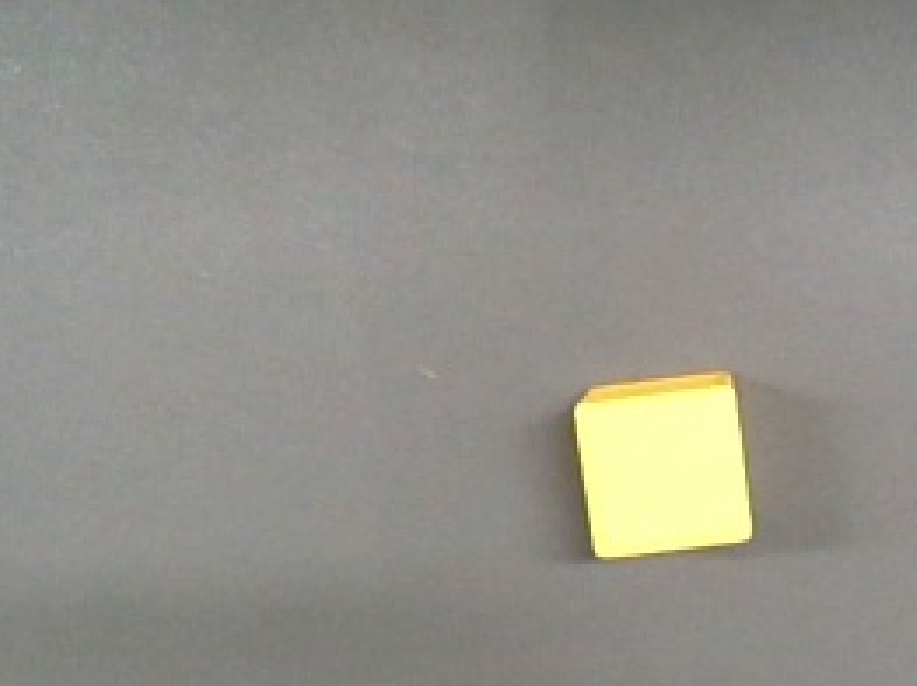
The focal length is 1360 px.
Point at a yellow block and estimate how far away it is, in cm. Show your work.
Pixel: (659, 439)
Edges: (653, 379), (673, 549)
Apparent size = √((673 − 653)² + (549 − 379)²) = 171 px
Physical size ≈ 5.4 cm
Distance from the camera = focal length × physical size ÷ apparent size = 1360 × 5.4 ÷ 171 = 42.9 cm
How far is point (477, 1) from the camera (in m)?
0.449
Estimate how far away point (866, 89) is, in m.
0.451
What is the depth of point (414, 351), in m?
0.471
